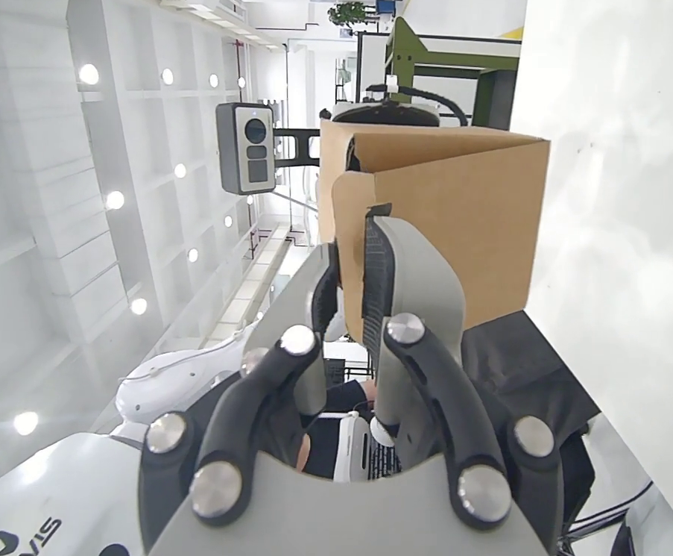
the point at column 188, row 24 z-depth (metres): 5.4
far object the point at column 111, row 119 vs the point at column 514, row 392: point at column 111, row 119
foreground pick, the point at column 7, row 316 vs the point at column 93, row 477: point at column 93, row 477
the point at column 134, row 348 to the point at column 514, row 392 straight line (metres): 5.7
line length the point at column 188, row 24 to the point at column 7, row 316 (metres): 4.9
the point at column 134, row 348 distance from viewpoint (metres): 5.3
